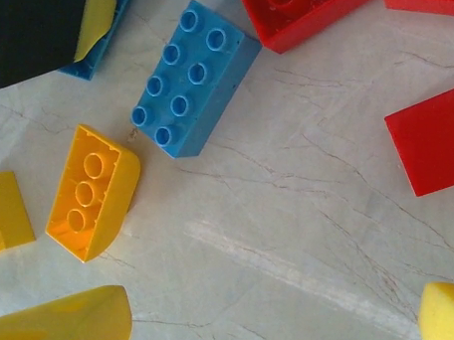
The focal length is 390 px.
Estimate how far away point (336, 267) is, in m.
0.170
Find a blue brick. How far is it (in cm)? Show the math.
Pixel: (208, 56)
Opposite edges: (156, 142), (227, 22)
Span in pixels = √((227 − 156)² + (142 − 22)²) = 139 px
True span ≈ 6.0 cm
Depth = focal length × true span ÷ span in pixels = 390 × 6.0 ÷ 139 = 16.8 cm
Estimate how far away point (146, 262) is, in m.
0.210
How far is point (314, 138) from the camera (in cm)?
17.0
